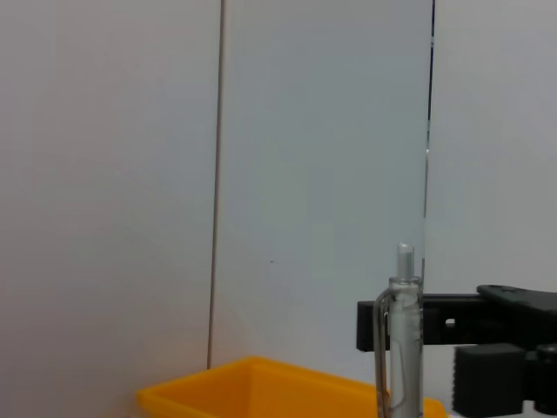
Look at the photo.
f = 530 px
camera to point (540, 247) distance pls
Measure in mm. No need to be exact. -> 681 mm
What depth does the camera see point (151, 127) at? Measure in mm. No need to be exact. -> 416 mm
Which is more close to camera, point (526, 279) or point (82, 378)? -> point (82, 378)
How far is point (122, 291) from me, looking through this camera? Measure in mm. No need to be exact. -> 402 mm
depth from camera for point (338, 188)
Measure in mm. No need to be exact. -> 609 mm
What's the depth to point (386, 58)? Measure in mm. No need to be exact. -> 672 mm
